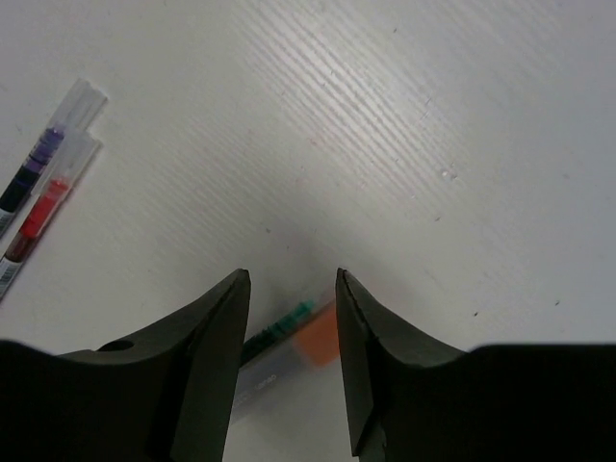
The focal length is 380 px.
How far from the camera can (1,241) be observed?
0.21 m

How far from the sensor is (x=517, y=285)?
20.4 centimetres

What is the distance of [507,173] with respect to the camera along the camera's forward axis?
19.4cm

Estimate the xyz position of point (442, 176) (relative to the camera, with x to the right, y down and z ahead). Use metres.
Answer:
(0.070, -0.031, 0.196)

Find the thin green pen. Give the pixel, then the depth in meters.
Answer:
[280,328], 0.209 meters

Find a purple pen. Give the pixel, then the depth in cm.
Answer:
(38, 159), 19.7 cm

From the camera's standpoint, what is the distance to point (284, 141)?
19.7 cm

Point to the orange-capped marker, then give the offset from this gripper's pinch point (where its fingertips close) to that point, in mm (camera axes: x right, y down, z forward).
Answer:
[326,343], offset (16, 40, 49)

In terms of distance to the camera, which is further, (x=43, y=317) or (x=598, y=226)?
(x=43, y=317)

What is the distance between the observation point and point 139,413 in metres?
0.06

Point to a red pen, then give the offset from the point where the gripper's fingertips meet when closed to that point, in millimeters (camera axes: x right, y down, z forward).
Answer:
(41, 211), offset (-138, -30, 53)

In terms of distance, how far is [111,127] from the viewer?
200mm

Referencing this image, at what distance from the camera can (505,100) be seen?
7.43 inches

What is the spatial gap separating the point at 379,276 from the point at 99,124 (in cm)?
17.2

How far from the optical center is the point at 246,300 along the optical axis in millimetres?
143

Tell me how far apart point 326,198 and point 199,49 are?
0.329 ft

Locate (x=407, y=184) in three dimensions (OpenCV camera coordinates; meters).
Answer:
(0.052, -0.028, 0.198)

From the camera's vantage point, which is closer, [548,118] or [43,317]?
[548,118]

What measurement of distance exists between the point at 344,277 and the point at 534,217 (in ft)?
0.41

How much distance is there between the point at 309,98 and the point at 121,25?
103 mm

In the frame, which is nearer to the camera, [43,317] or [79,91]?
[79,91]
